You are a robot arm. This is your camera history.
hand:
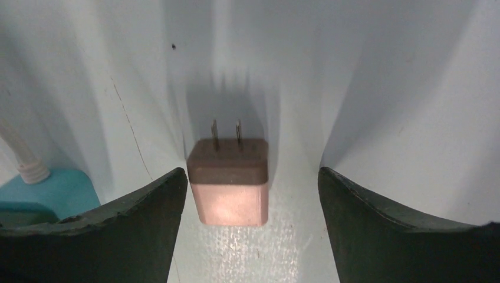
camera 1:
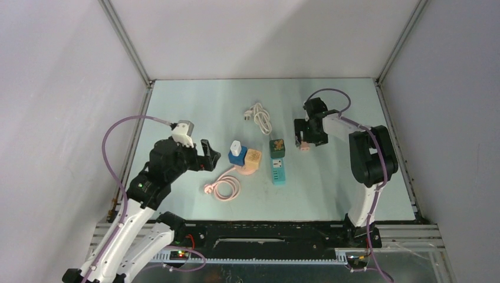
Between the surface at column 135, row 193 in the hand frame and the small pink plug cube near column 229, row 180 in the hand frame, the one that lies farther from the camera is the small pink plug cube near column 229, row 180 in the hand frame.
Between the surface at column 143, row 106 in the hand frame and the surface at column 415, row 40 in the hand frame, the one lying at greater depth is the surface at column 143, row 106 in the hand frame.
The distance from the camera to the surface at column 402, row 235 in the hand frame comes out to 63 mm.
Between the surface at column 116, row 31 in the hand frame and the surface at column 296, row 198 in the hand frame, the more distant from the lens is the surface at column 296, row 198 in the hand frame.
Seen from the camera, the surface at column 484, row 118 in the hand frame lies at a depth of 127 mm.
